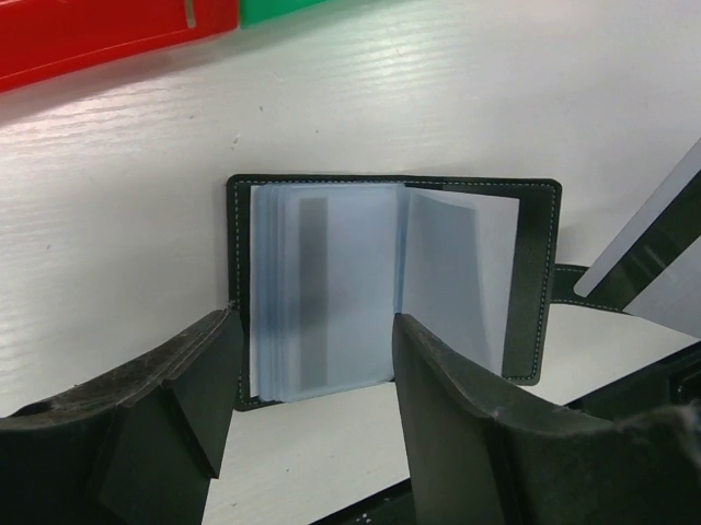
Compared to the spot at pixel x=352, y=117, how much farther from the lens is the spot at pixel x=541, y=138? Answer: approx. 0.05 metres
Distance, the spot at pixel x=175, y=255 to the spot at pixel x=145, y=430? Answer: approx. 0.12 metres
Which is farther out, the spot at pixel x=145, y=430 or the spot at pixel x=338, y=336? Answer: the spot at pixel x=338, y=336
Who's closer to the camera, the spot at pixel x=175, y=255 or the spot at pixel x=357, y=409? Answer: the spot at pixel x=175, y=255
How far away does the spot at pixel x=337, y=225 sit from the point where this was shot? Answer: approx. 0.21 metres
Tell me the distance between the spot at pixel x=352, y=117 and the spot at pixel x=338, y=336. Answer: approx. 0.10 metres
